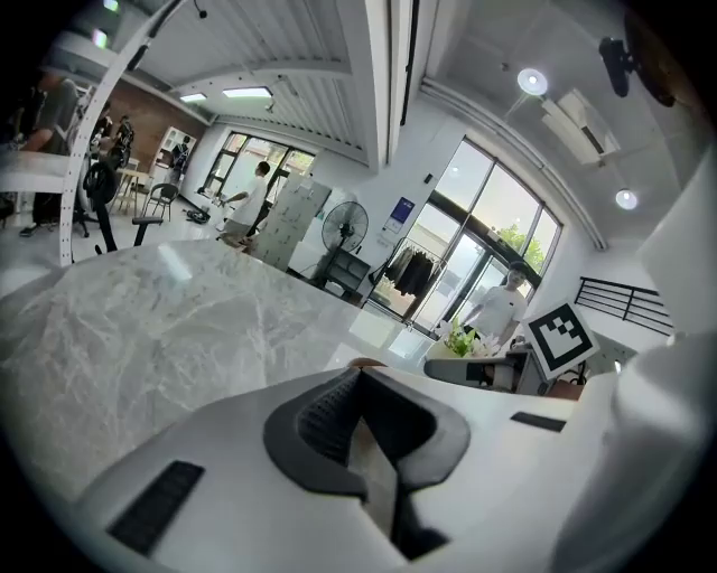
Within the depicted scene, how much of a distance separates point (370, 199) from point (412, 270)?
1.602m

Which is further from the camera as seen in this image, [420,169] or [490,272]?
[490,272]

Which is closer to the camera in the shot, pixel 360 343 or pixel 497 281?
pixel 360 343

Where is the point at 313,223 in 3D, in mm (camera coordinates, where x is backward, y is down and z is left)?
(-2852, -1120, 808)

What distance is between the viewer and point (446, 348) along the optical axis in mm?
466

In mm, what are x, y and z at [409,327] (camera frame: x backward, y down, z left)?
(-3578, 906, -1113)

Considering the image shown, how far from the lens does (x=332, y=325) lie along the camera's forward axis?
1.331 ft

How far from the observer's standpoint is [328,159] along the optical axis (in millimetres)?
3054

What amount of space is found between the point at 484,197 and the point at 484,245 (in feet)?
3.647

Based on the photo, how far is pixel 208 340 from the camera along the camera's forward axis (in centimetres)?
17.8

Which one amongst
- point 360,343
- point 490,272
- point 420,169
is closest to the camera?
point 360,343

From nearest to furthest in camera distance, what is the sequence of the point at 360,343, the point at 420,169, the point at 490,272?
the point at 360,343, the point at 420,169, the point at 490,272

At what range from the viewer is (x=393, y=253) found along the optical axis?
3180 mm

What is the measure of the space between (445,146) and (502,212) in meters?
1.977

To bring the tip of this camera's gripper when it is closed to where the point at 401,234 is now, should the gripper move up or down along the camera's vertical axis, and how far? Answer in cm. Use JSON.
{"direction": "up", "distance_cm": 105.6}

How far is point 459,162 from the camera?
2961 millimetres

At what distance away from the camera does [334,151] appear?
117.28 inches

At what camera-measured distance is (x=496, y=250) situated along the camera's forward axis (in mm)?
3187

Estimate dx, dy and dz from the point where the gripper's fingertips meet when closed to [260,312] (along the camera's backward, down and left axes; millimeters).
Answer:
(-186, -2, 196)

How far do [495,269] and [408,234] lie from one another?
2.255 meters

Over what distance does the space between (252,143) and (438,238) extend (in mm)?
5457

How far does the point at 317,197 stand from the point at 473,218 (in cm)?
325.3

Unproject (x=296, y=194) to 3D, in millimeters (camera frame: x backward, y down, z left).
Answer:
(-2802, -1702, 1149)

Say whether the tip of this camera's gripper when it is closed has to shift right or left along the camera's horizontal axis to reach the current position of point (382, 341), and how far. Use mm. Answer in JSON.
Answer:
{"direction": "right", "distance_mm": 60}

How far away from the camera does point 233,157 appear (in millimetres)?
3485

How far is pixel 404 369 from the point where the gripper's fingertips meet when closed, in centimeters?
32.9
